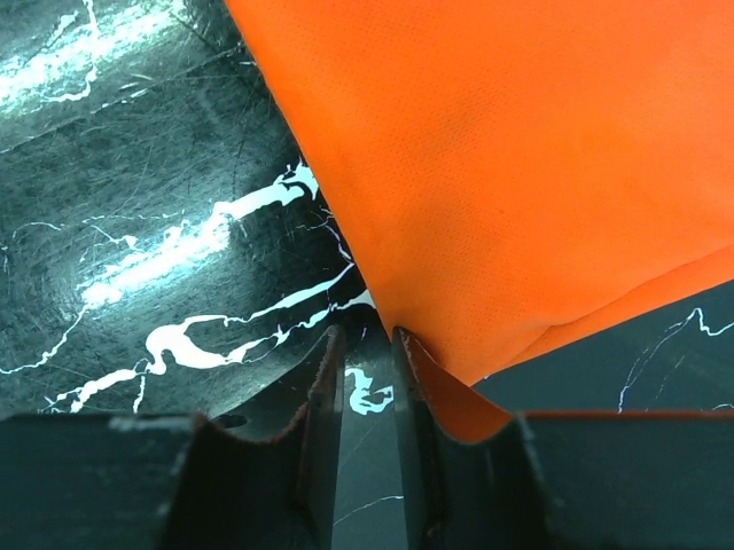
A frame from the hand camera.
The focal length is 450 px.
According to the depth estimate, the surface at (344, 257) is 15.5 cm from the camera.
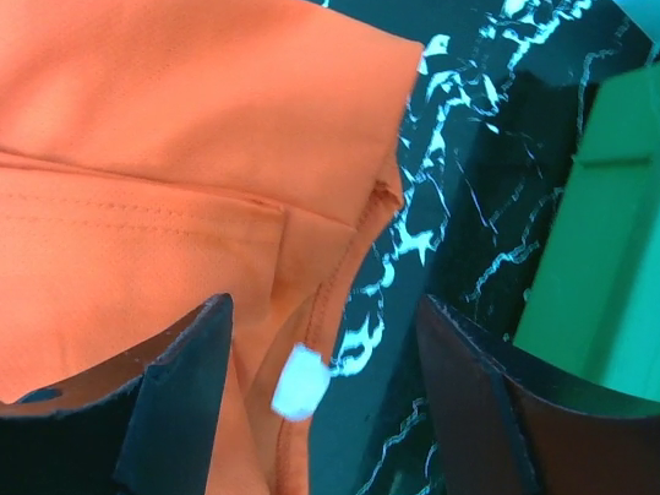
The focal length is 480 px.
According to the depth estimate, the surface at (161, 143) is 15.4 cm from the camera.
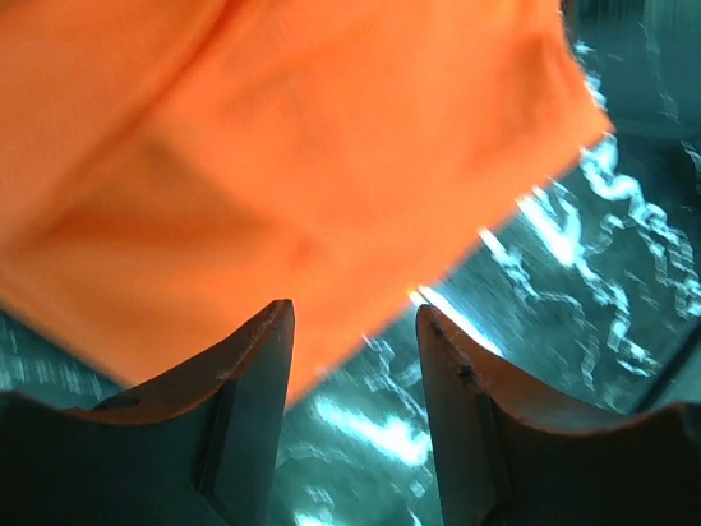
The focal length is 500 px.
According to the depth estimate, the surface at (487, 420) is 7.2 cm from the camera.
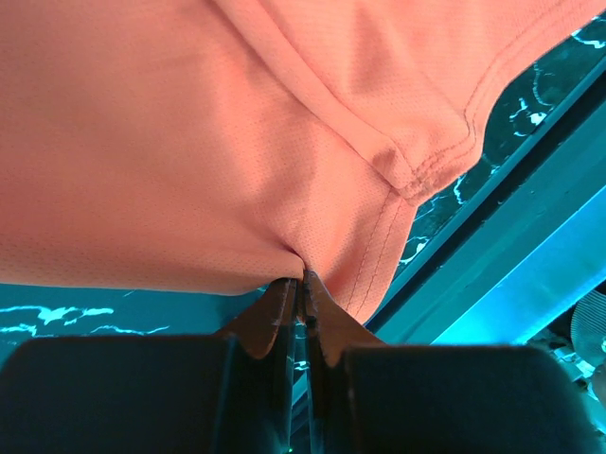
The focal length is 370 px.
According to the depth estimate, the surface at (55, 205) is 10.9 cm from the camera.
